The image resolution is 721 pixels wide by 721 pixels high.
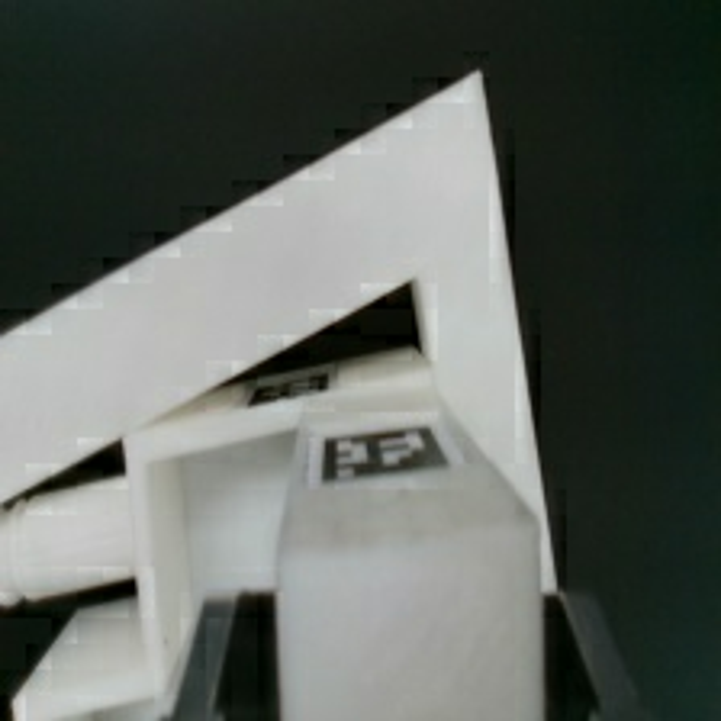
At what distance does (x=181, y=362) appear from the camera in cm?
11.5

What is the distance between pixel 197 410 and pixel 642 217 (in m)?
0.12

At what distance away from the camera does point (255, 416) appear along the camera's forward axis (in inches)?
4.62

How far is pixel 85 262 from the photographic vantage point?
0.14 m

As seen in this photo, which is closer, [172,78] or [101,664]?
[101,664]

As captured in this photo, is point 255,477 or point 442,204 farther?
point 255,477

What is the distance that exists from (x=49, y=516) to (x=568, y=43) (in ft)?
0.49

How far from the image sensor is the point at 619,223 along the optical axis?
141 mm

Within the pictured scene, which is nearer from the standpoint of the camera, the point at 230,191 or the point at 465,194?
the point at 465,194

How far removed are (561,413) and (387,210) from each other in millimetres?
67

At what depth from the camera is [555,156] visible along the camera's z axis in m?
0.14

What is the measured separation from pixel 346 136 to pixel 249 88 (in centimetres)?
2.6

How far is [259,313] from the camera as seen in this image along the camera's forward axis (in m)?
0.11

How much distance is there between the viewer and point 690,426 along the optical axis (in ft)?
0.48

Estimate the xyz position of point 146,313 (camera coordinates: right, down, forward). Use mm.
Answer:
(-49, -5, 114)

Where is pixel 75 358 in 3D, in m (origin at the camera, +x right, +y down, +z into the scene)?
(-0.065, 0.001, 0.115)

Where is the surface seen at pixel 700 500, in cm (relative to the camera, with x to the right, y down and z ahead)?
(9.8, 2.4, 15.0)

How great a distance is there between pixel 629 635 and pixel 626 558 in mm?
14

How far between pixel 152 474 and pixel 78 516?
0.02 meters

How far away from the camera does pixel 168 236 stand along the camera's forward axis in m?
0.14

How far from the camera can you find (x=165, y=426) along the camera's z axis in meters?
0.12
